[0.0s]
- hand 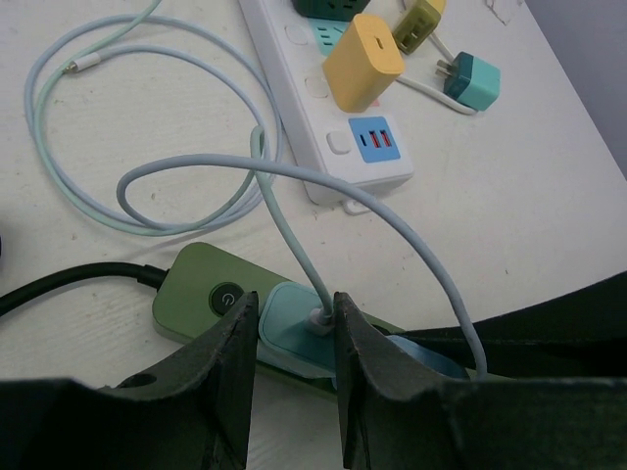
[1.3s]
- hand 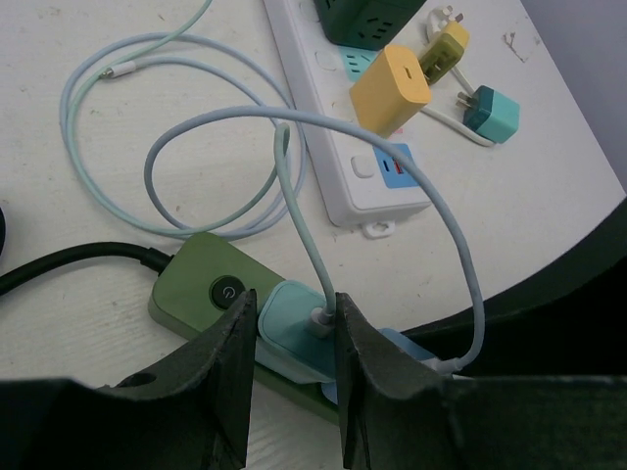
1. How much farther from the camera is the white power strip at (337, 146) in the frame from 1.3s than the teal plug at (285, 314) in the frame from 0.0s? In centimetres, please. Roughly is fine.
10 cm
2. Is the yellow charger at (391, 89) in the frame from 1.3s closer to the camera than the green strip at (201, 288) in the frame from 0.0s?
No
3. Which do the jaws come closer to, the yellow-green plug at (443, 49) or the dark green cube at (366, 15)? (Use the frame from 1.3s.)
The dark green cube
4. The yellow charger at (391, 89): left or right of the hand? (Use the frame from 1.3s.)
Right
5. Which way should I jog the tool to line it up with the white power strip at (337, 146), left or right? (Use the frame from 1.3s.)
Right
